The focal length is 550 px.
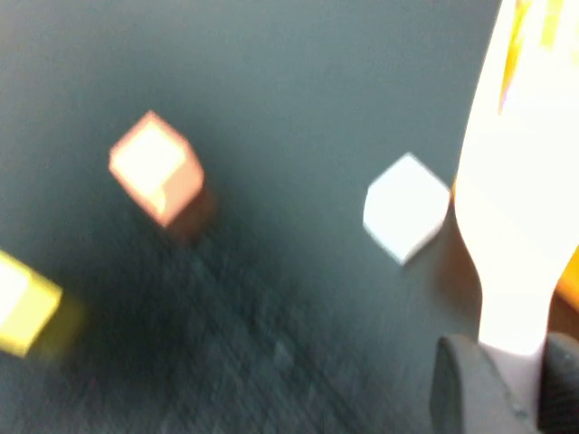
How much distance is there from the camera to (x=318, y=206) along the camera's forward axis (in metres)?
0.338

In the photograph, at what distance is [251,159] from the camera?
1.168 ft

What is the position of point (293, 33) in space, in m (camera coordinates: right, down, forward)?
(0.004, -0.139, 0.390)

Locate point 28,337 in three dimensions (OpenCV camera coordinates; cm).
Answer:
(-15.1, 6.3, 32.2)

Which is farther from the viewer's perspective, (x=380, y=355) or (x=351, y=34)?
(x=351, y=34)

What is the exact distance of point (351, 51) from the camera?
1.243 ft

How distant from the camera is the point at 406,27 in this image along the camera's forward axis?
1.247 ft

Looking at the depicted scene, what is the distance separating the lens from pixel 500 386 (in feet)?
0.305

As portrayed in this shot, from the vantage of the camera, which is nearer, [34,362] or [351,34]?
[34,362]

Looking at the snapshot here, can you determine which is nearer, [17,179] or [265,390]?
[265,390]

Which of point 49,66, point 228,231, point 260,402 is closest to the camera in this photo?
point 260,402

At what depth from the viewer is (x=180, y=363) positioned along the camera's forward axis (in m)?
0.309

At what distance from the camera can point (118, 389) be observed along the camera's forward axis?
0.307m

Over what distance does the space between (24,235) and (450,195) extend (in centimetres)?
26.7

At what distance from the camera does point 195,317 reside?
1.045 feet

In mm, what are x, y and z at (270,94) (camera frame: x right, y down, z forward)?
(-12, -92, 373)

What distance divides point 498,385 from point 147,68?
35.9cm

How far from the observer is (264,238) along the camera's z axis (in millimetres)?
334

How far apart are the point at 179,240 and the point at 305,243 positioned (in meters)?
0.078

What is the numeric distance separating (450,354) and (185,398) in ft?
0.737

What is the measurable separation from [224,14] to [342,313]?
9.35 inches

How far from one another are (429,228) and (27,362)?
24.4 centimetres

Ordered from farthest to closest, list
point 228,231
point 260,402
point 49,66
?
point 49,66, point 228,231, point 260,402
